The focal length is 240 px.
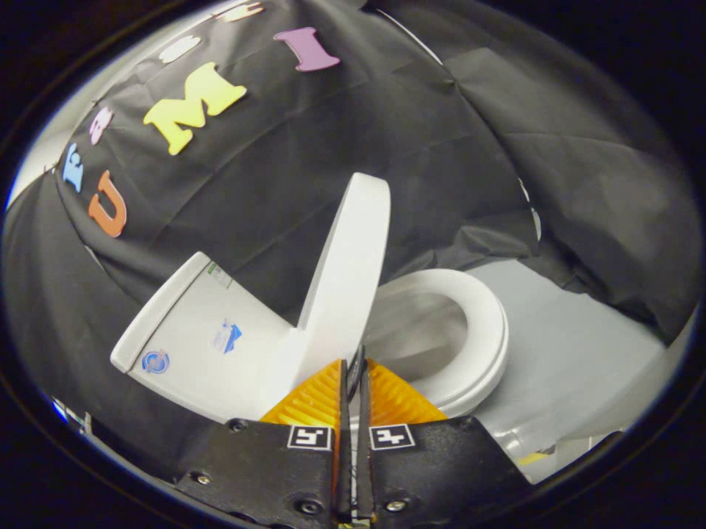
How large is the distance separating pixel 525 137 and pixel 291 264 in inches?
41.97

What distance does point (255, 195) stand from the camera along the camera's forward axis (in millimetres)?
829

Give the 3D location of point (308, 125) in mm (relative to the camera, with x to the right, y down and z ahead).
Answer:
(-159, -568, 690)

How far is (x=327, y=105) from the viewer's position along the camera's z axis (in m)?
0.648

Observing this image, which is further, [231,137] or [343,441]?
[231,137]

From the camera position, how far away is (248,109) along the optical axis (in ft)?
1.993

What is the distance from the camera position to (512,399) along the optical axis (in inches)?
16.95

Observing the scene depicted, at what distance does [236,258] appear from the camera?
0.995 m

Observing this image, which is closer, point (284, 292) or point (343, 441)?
point (343, 441)

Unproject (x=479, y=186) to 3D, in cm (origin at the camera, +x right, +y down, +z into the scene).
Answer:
(51.2, -36.6, 81.0)

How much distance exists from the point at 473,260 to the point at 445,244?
0.498 ft

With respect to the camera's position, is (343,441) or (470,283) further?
(470,283)

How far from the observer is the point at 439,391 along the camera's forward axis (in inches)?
11.06

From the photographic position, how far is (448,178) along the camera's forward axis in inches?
32.52

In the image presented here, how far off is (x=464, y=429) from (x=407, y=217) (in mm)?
937

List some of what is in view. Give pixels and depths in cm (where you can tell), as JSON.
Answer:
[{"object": "wall cloth", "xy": [334, 140], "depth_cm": 73.8}, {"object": "toilet lid", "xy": [348, 272]}]

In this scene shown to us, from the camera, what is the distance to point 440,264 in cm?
97.6

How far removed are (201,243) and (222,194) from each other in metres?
0.299
